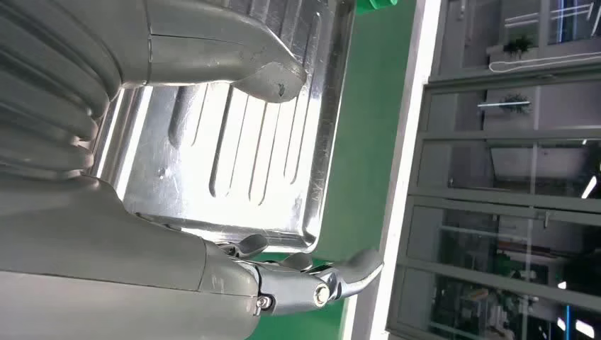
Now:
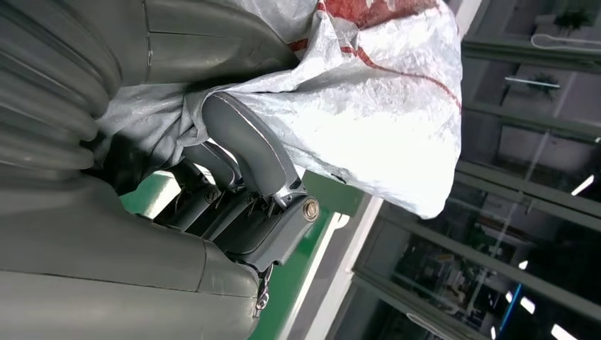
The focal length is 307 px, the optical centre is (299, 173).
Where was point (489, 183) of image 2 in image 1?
[497, 205]
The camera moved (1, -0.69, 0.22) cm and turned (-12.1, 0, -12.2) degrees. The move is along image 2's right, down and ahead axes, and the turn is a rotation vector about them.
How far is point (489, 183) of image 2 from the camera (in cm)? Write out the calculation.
In image 1: (497, 205)
Lens distortion: small
Corrected for the turn = (497, 205) rotated by (12.1, 0, 12.2) degrees = (490, 181)
Shift in y = 181 - 183 = -2 px, too small to triangulate
Depth by eye ≈ 266.6 cm
